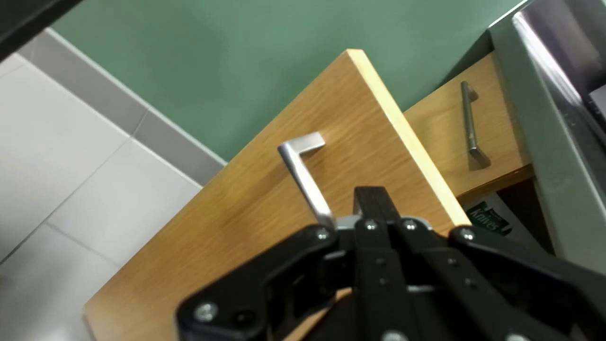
Say the depth of the spot at pixel column 182, row 227. Report lengths in millimeters. Reply in plain English.
Answer:
By my estimate, the spot at pixel column 182, row 227 is 365 mm from the camera.
The spot at pixel column 14, row 132 closer than 1300 mm to the lens? True or false?
Answer:
True.
Any idea how far the spot at pixel column 182, row 227 is from the spot at pixel column 46, row 102 (millimeters)? Reply in plain English.
Answer:
Taking depth into account, the spot at pixel column 182, row 227 and the spot at pixel column 46, row 102 are 737 mm apart.
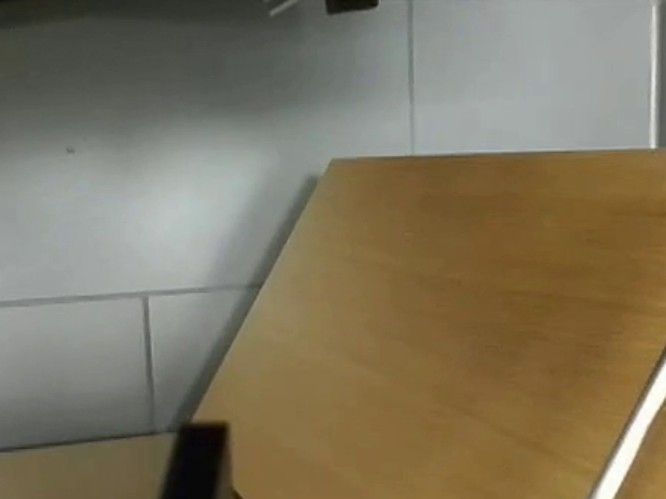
Say the depth of the spot at pixel column 399, row 495. Report lengths in millimeters. Reply in plain English.
Answer:
By my estimate, the spot at pixel column 399, row 495 is 624 mm from the camera.
The spot at pixel column 20, row 285 closer than 600 mm to the lens? True or false?
Answer:
False.
Any idea how far the spot at pixel column 20, row 285 is from the spot at pixel column 8, row 122 (millimeters)? Reply in plain English.
Answer:
Taking depth into account, the spot at pixel column 20, row 285 and the spot at pixel column 8, row 122 are 152 mm apart.
